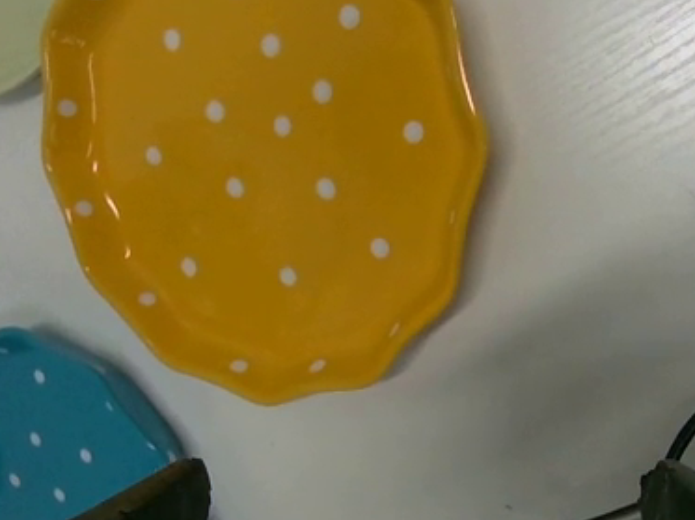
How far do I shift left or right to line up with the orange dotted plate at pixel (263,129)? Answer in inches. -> 2.4 in left to line up with the orange dotted plate at pixel (263,129).
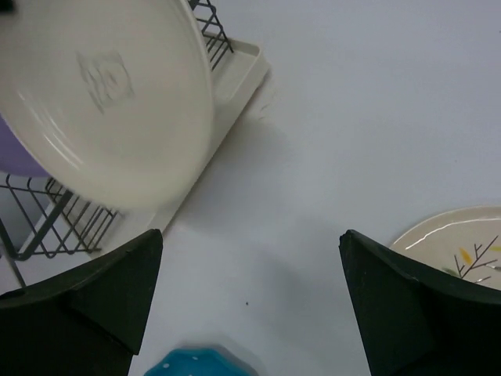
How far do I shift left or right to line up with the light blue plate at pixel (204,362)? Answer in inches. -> 2.2 in left to line up with the light blue plate at pixel (204,362).
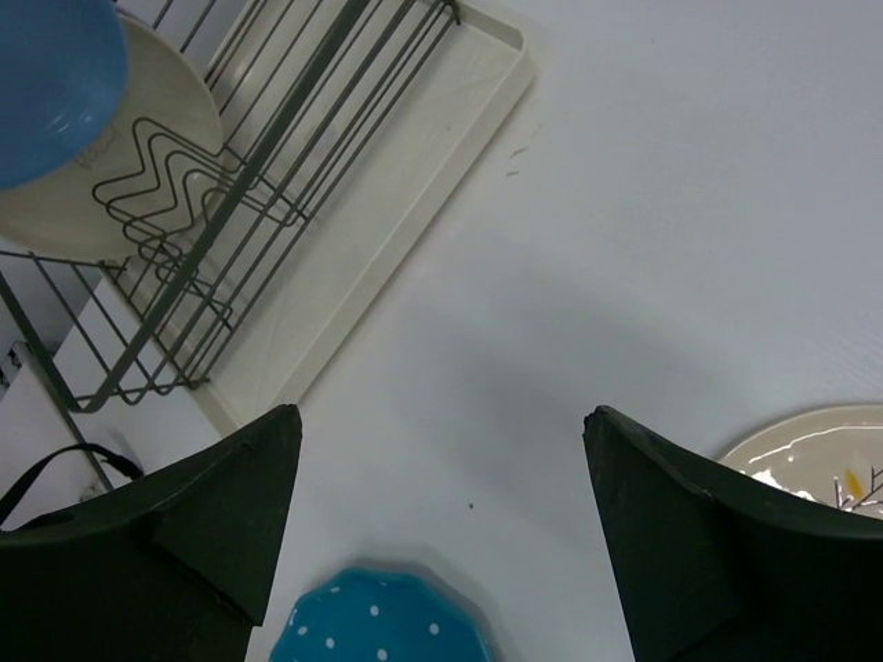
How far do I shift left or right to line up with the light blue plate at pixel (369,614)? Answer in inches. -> 2.2 in left to line up with the light blue plate at pixel (369,614).
